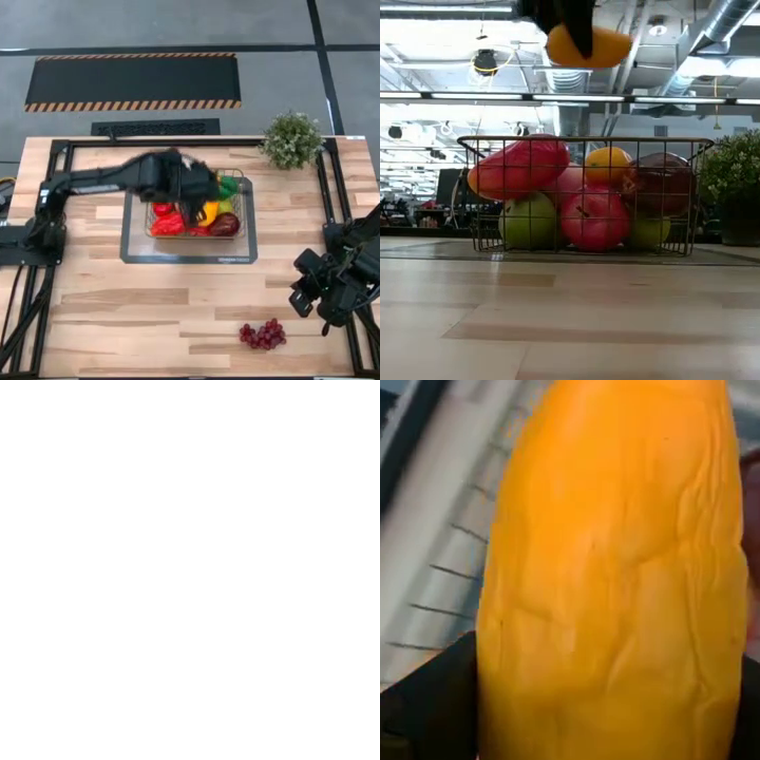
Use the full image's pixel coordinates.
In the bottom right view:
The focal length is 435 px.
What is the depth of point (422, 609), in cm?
40.9
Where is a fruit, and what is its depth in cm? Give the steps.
Pixel: (507, 692)
Edge pixels: (484, 571), (748, 571)
Apparent span = 748 - 484 = 264 px
Physical span ≈ 4.7 cm
Depth = focal length · physical span / apparent span = 435 · 4.7 / 264 = 7.7 cm
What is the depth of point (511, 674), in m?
0.074
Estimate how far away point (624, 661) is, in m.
0.067
